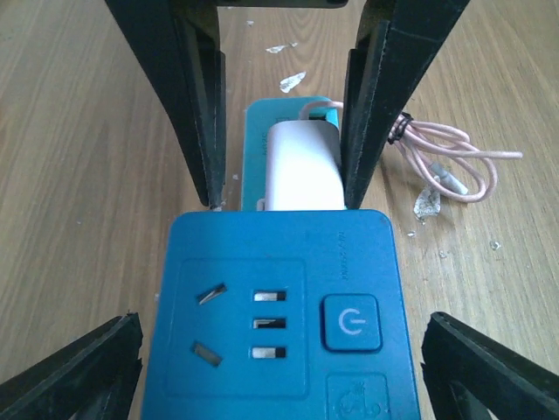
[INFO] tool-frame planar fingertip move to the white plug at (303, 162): 8 mm to the right, 38 mm up
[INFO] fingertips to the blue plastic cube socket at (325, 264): 27 mm
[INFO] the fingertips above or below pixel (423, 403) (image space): above
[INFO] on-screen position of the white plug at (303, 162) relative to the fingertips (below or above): above
